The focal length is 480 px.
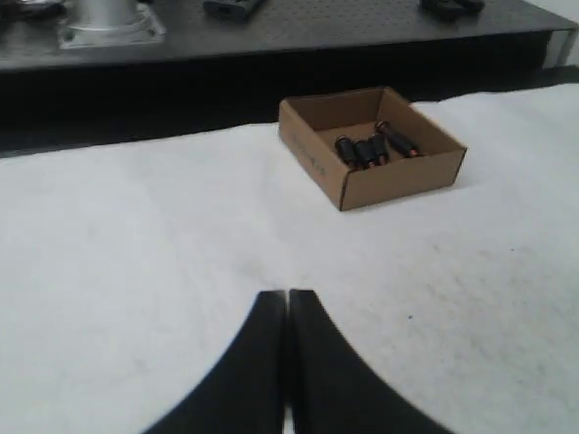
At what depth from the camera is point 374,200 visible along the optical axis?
1.566 ft

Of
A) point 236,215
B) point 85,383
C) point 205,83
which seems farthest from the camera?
point 205,83

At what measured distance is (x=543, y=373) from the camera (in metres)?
0.357

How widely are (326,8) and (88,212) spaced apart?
52.6 centimetres

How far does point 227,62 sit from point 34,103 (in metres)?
0.232

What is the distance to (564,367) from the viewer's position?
363 mm

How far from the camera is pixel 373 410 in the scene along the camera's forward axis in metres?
0.070

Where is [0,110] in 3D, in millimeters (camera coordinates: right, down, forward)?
(-331, -122, 547)

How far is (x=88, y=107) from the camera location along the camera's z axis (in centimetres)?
57.2

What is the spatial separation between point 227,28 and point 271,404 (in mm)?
670

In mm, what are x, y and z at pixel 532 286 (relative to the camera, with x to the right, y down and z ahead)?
(206, 58, 420)

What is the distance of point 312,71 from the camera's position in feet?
2.150

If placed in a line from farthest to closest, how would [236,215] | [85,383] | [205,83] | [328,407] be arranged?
[205,83]
[236,215]
[85,383]
[328,407]

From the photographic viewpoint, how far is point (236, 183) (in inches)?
19.21

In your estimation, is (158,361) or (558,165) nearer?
(158,361)

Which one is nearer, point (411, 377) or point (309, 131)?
point (411, 377)

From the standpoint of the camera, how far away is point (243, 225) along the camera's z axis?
0.444 metres

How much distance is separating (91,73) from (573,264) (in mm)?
545

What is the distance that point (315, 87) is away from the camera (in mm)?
670

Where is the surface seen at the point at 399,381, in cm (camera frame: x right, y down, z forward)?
(7.6, 11.3, 34.2)

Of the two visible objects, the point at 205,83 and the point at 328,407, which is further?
the point at 205,83

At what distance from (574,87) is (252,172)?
0.539 metres

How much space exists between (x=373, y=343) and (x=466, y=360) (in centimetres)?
6.7
